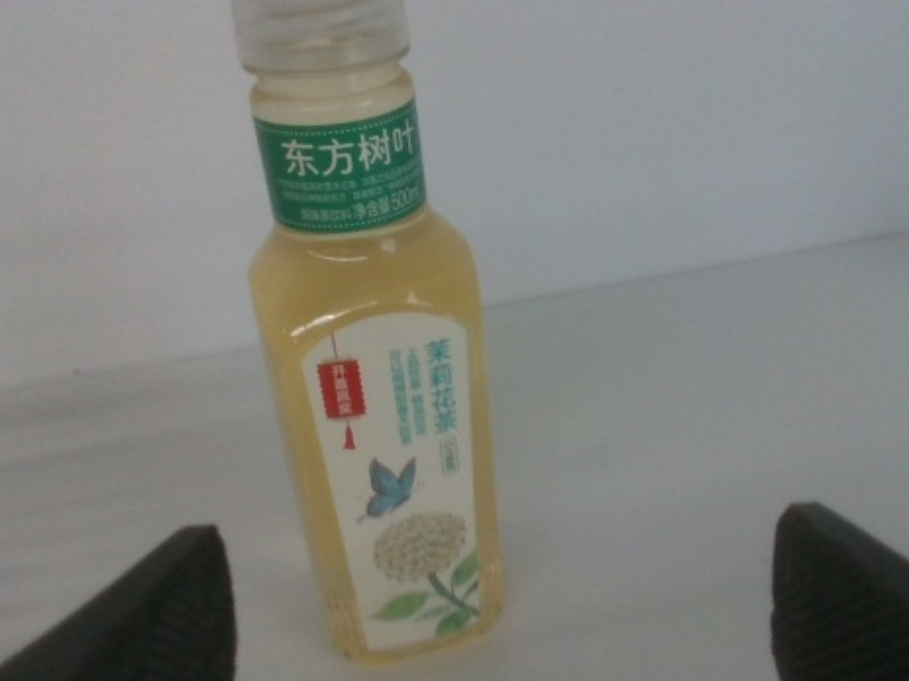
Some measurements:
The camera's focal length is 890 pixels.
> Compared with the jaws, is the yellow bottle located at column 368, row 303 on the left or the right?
Left for the yellow bottle located at column 368, row 303.
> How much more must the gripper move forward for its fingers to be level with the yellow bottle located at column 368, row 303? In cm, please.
Approx. 11.4 cm.
